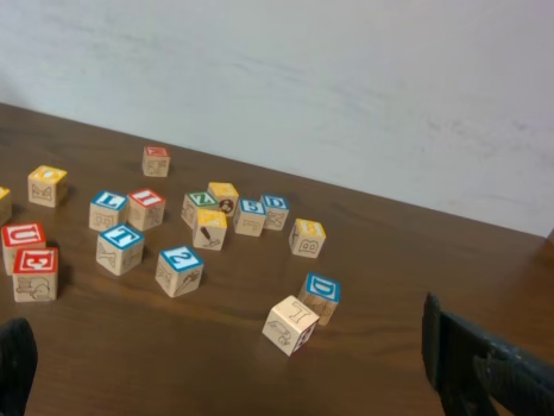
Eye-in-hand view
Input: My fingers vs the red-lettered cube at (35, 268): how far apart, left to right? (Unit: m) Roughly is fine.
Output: Left by 0.14 meters
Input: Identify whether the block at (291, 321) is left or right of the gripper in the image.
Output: Right
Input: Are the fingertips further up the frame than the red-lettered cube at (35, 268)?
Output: No
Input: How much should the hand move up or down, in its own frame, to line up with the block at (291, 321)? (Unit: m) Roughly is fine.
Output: Down by 0.13 meters
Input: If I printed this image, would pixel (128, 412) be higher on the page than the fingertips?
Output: No
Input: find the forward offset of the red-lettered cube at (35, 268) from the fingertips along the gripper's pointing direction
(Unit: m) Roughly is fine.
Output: 0.17 meters
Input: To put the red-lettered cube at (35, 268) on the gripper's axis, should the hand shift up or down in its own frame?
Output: Down
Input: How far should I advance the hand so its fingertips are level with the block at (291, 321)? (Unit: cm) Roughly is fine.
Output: 17 centimeters
